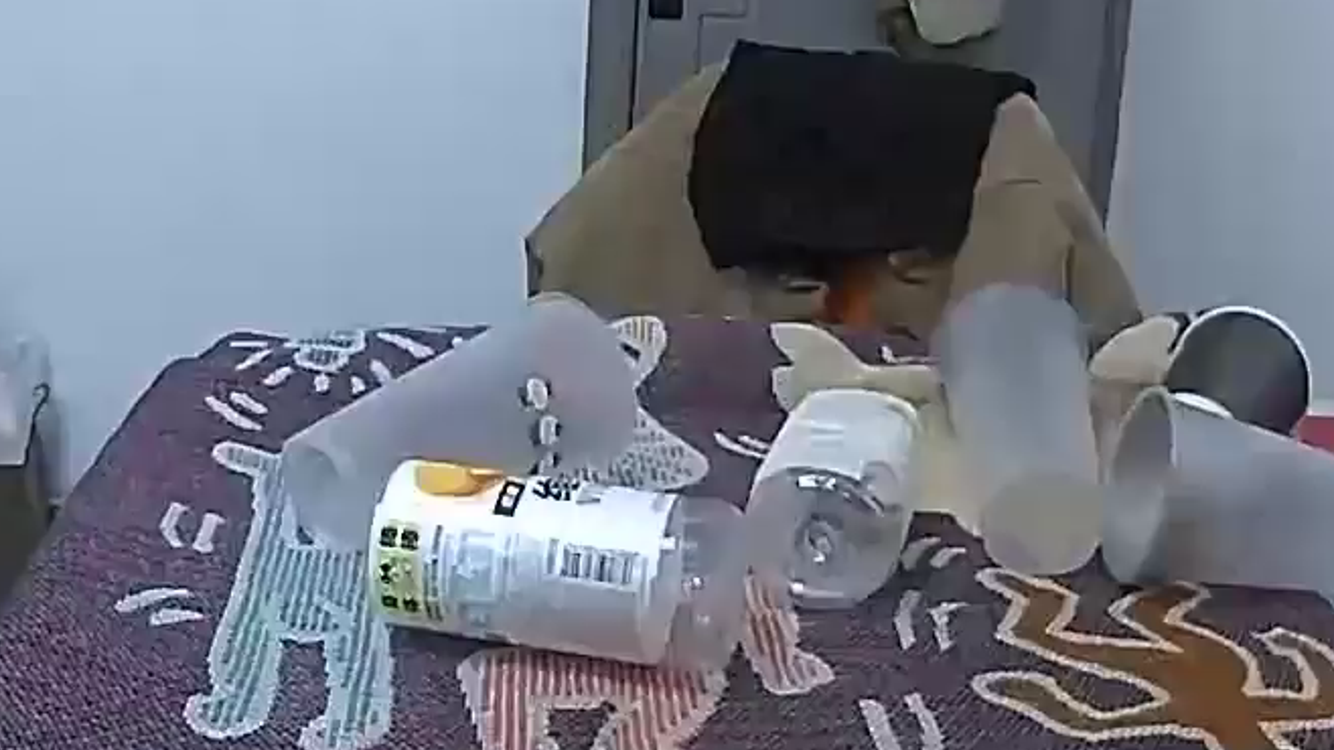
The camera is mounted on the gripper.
**Splitting the image down the middle, would the right piece hold less or more of the frosted cup seen at <1215, 499> than the left piece?**
more

**In a pixel editor, which arrow, right or left, would you hold to drag a marker placed on the frosted cup seen at <1215, 499> over to the white bottle seen at <832, 499>?**
left

